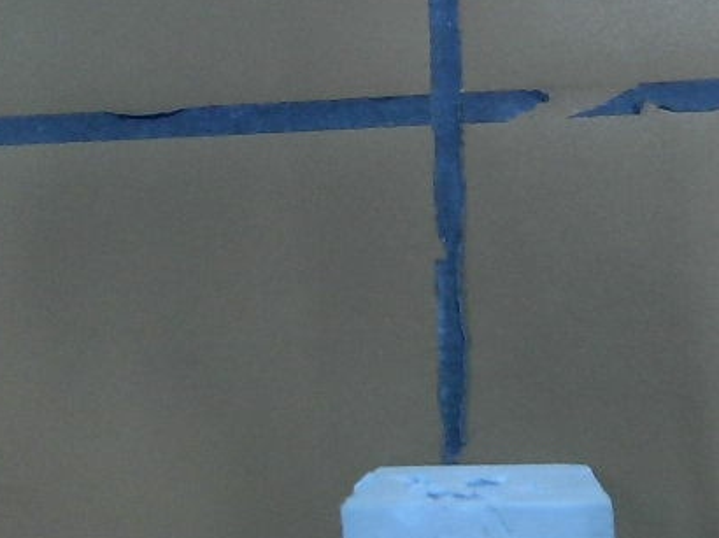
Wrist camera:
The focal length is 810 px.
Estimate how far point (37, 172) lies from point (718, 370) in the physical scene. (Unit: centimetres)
22.5 centimetres

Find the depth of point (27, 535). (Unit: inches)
10.5 inches

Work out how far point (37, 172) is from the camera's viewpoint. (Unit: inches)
11.0 inches

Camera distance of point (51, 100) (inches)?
11.0 inches

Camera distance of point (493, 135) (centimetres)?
25.0 centimetres

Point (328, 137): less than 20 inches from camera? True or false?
true

